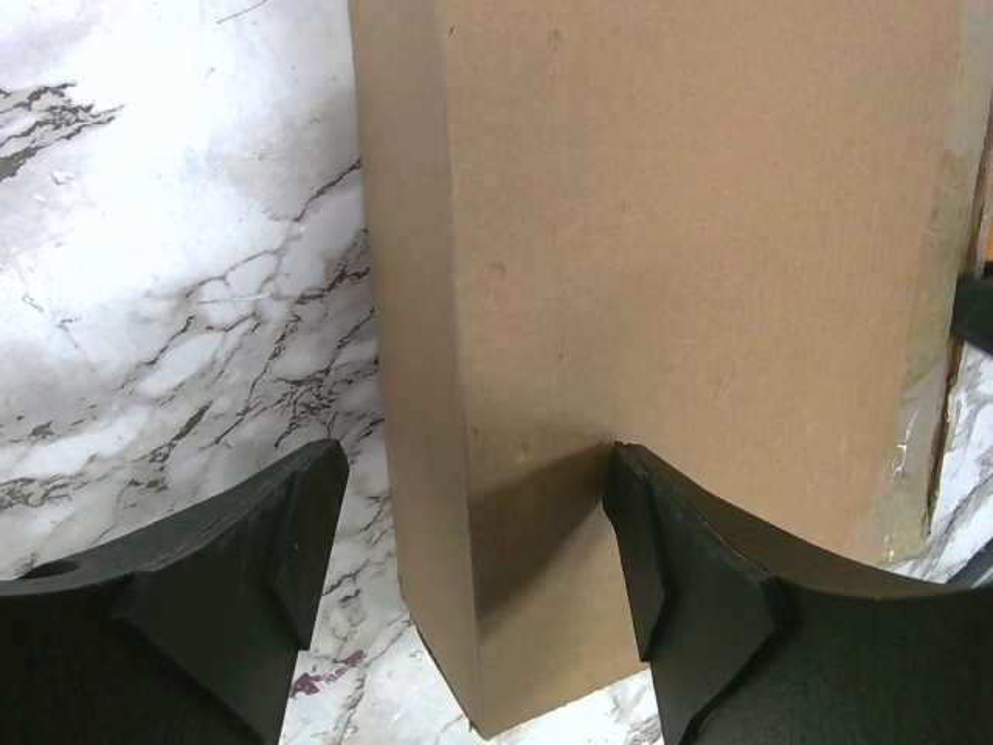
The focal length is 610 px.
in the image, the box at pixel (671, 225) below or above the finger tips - Above
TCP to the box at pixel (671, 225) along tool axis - 3.6 cm
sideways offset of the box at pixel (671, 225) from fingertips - Right: 4.6 cm
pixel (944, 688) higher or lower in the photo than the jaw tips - Lower
